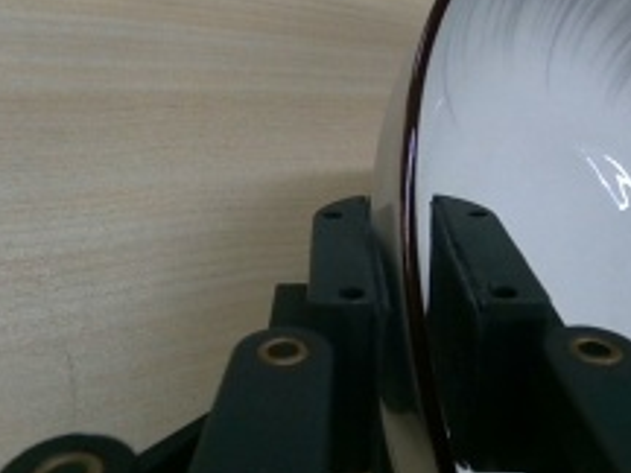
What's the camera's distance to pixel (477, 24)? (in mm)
about 148 millimeters

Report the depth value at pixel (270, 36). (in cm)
about 18.4 centimeters

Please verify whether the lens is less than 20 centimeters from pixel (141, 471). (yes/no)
yes

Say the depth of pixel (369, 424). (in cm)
about 7.9 centimeters

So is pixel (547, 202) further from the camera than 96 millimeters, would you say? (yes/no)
yes

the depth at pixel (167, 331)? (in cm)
about 13.7 centimeters

